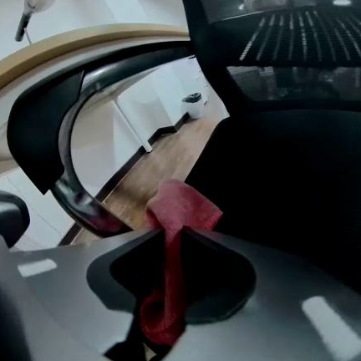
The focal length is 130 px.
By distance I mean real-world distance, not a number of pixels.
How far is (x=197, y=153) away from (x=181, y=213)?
99.5 centimetres

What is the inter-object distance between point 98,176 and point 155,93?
103.1cm

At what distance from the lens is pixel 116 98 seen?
3.306ft

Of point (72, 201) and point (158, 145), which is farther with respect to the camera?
point (158, 145)

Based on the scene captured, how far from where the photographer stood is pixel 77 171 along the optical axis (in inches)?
35.73

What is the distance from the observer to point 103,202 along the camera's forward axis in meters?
1.112

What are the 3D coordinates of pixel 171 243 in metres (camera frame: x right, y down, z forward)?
(-0.008, 0.055, 0.105)

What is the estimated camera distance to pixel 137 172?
1.218m

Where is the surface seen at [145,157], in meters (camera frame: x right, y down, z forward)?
(-0.387, -0.254, 1.358)

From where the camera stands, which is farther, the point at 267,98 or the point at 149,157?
the point at 149,157

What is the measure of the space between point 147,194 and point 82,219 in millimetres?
872

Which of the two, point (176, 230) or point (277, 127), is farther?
point (277, 127)

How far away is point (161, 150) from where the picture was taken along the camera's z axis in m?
1.334

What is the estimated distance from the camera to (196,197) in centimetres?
12.8

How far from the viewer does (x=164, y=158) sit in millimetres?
1207

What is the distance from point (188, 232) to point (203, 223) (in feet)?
0.091

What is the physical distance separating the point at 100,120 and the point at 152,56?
1154mm

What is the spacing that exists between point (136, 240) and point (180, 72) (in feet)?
6.296

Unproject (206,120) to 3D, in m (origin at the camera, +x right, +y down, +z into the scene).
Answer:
(0.322, -0.711, 1.394)

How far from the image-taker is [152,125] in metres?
1.451

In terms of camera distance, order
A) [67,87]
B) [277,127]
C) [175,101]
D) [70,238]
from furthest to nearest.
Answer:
[175,101]
[70,238]
[277,127]
[67,87]

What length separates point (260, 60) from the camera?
0.156 metres

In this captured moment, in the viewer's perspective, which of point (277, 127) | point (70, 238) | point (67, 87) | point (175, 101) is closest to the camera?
point (67, 87)
